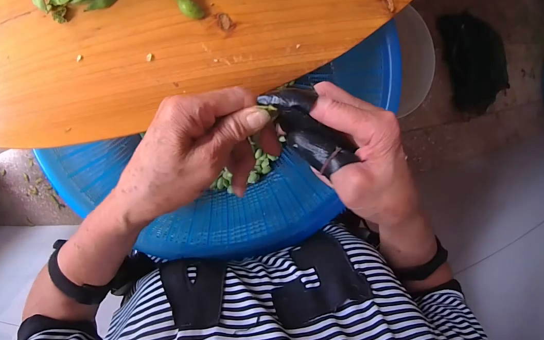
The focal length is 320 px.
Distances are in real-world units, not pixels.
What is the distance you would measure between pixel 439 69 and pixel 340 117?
1.19m

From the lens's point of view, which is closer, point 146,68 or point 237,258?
point 146,68

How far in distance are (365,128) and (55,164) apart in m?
0.31

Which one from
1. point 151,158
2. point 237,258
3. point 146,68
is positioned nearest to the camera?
point 151,158

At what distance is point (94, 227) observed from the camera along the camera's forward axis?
0.21 m

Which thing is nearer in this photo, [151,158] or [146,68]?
[151,158]

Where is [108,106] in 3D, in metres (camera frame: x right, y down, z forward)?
(-0.142, -0.053, 0.244)

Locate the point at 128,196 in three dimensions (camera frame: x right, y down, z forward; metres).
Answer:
(-0.096, 0.020, 0.198)

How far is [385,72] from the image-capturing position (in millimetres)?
306

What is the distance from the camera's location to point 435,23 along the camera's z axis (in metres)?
1.06

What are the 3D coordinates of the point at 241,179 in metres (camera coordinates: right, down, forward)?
(-0.024, 0.008, 0.251)

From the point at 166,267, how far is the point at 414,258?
0.23 meters

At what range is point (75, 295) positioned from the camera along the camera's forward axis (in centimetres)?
24.3

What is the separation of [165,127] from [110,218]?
0.08 metres

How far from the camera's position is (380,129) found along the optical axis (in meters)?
0.21

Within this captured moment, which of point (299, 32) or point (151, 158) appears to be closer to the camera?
point (151, 158)

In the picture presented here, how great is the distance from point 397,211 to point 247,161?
12.3 cm

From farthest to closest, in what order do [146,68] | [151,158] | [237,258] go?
[237,258] → [146,68] → [151,158]

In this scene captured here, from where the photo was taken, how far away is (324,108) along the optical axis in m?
0.21

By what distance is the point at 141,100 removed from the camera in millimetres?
247

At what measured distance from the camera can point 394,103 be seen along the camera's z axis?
30.7 centimetres

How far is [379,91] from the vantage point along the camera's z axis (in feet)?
1.04

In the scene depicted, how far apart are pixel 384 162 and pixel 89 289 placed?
272 millimetres
